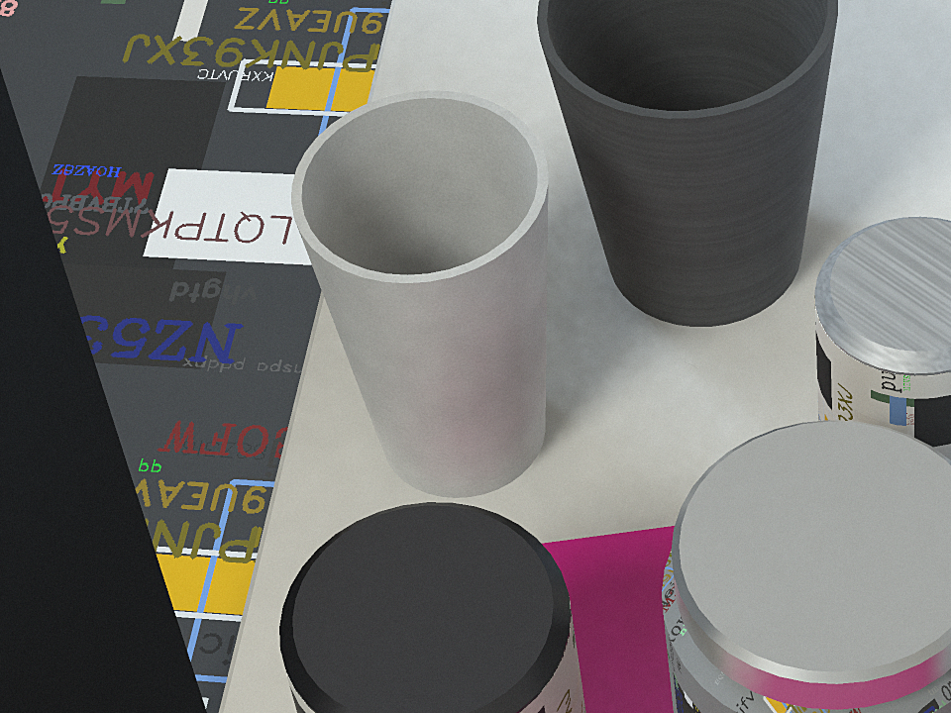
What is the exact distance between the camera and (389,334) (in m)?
0.864

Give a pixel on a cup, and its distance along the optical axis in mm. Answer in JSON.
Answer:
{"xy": [697, 174], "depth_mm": 897}

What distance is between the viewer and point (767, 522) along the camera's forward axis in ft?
2.425

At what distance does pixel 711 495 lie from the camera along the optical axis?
746 mm

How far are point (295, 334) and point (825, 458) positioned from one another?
1.069 metres

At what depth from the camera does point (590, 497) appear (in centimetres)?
92.9

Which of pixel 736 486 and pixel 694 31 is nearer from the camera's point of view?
pixel 736 486

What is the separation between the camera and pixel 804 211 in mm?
949

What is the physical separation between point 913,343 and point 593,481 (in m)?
0.175

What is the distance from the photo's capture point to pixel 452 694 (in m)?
0.756

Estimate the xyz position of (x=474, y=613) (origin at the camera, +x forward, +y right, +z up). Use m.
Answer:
(0.771, 0.000, -0.064)

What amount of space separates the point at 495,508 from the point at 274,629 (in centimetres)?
7.7

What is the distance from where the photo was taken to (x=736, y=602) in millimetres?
725

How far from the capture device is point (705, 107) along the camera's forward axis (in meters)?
0.979

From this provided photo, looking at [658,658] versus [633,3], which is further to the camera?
[633,3]

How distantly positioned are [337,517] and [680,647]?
0.703ft

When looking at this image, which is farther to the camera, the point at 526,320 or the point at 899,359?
the point at 526,320

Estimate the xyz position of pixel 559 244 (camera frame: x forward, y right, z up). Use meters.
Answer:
(0.995, 0.027, 0.036)
